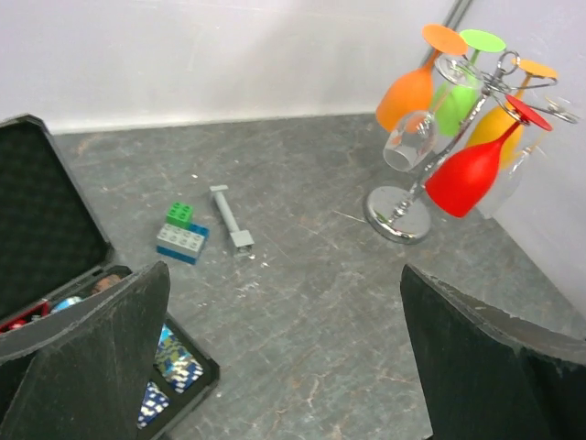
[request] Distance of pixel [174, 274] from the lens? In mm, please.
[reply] Close to 604 mm.
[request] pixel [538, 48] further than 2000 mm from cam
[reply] no
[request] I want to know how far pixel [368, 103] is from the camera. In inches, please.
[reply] 42.3 in or so.
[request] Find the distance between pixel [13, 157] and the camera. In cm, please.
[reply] It's roughly 47.0 cm from the lens.
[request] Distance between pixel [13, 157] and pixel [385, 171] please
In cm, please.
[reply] roughly 71.2 cm
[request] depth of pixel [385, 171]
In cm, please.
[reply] Pixel [385, 171] sits about 92.1 cm away.
